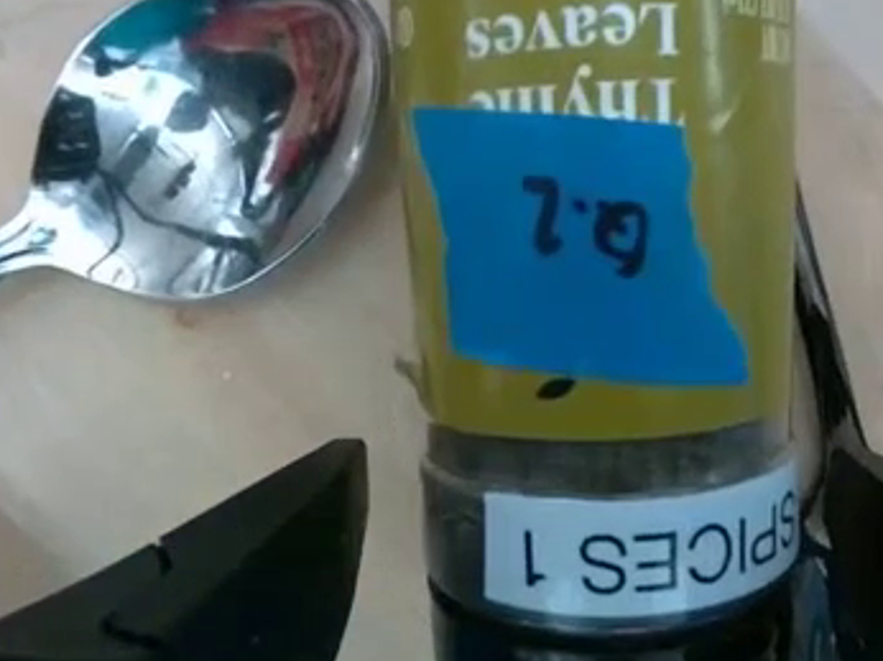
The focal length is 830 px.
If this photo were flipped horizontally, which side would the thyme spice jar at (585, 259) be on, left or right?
Left.
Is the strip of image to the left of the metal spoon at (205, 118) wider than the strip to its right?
No.
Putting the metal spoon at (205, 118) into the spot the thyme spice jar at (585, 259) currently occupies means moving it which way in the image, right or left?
Right.
